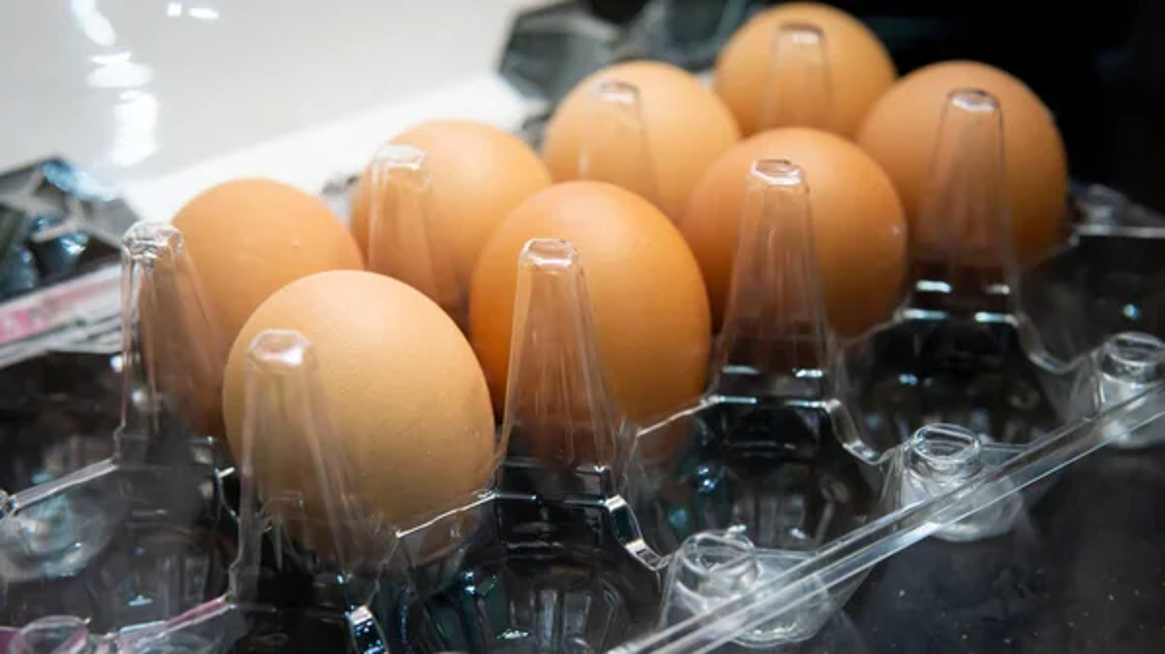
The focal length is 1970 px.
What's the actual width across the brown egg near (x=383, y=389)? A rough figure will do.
The brown egg near (x=383, y=389) measures 4 centimetres across.
